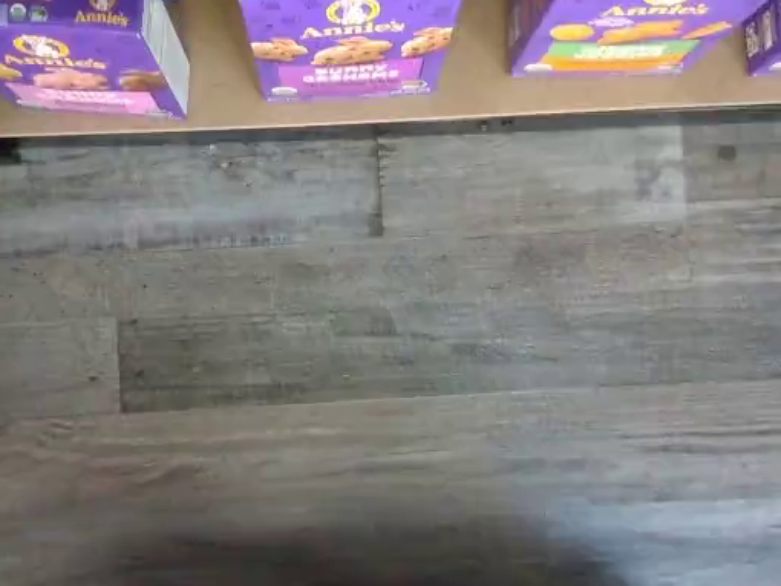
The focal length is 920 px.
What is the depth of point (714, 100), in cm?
75.1
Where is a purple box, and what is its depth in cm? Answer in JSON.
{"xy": [330, 39], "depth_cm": 62.4}
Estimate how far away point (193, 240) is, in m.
0.82
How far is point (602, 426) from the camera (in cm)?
80.1
